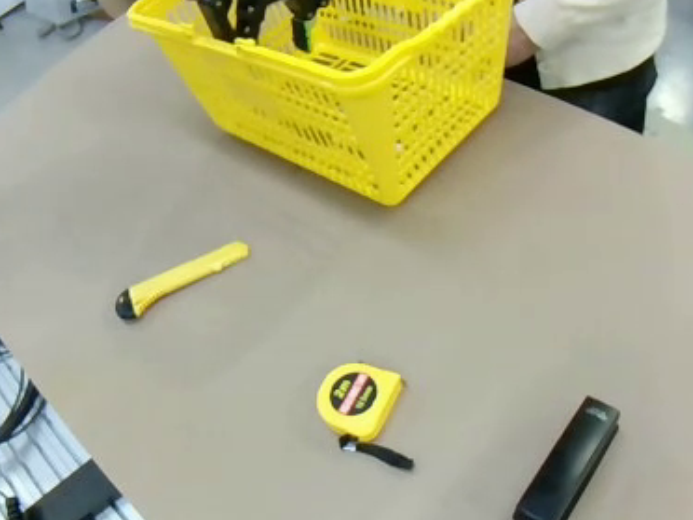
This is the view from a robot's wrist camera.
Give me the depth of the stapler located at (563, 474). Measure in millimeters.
approximately 424 mm
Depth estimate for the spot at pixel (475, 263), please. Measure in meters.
approximately 0.599 m
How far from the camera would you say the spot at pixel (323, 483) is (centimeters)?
approximately 50.2 cm
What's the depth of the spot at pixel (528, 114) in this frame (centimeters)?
approximately 70.4 cm
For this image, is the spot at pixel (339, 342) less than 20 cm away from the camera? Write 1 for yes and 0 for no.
0
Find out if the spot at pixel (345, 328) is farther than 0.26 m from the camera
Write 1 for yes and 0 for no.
1
